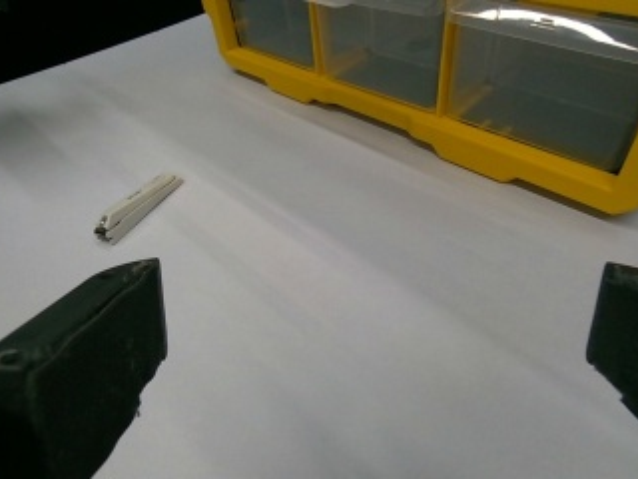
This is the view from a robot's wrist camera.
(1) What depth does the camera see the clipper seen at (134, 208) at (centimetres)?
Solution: 29.1 cm
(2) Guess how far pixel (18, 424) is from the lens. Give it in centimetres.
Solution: 5.6 cm
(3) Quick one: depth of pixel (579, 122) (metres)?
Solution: 0.241 m
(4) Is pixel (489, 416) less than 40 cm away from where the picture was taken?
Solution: yes
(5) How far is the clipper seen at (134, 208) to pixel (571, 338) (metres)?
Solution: 0.266 m
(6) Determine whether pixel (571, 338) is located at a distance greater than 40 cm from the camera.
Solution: no
